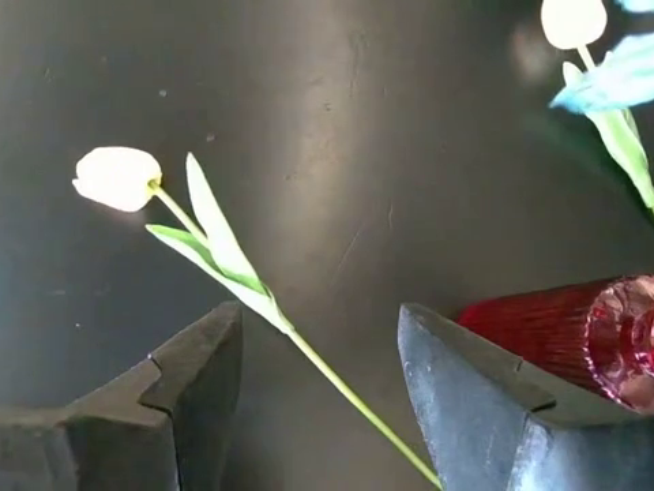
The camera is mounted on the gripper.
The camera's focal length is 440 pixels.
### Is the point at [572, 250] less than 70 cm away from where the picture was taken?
Yes

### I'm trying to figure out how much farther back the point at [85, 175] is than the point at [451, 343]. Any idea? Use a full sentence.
The point at [85, 175] is more remote from the camera than the point at [451, 343] by 16.1 cm.

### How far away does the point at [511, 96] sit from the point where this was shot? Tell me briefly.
The point at [511, 96] is at a depth of 31.3 cm.

